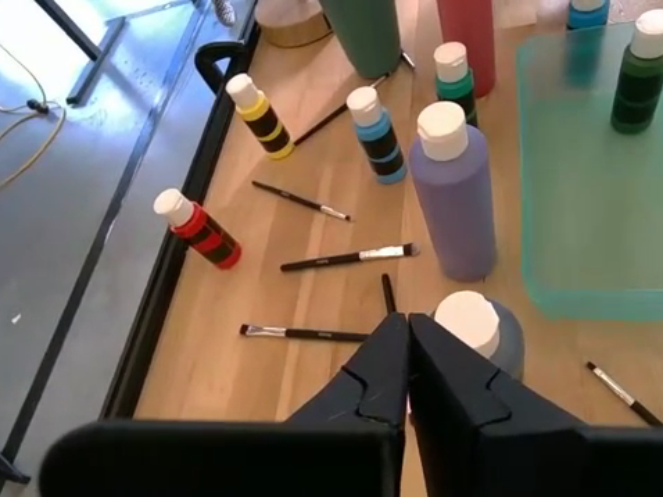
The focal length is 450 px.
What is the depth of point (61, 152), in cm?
232.6
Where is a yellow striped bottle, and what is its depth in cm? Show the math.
Position in the image: (254, 110)
Edges: (232, 77), (288, 153)
Size in pixels = sqrt((288 - 232)^2 + (153 - 77)^2) = 94 px
Real size ≈ 10.1 cm
Depth = focal length * real size / size in pixels = 450 * 10.1 / 94 = 48.4 cm
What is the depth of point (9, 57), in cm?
306.9
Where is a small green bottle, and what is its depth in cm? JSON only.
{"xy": [649, 53], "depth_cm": 33.1}
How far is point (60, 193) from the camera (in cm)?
214.5
